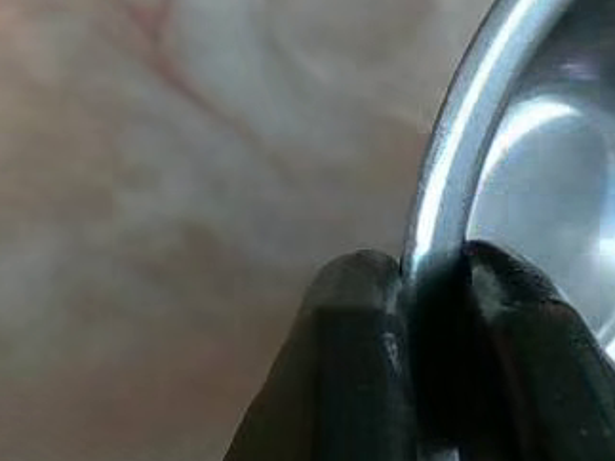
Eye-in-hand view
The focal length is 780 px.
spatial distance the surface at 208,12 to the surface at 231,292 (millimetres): 70
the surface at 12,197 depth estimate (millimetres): 134
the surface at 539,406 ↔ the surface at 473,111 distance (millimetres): 39
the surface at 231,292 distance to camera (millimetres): 140
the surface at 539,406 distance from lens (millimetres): 63
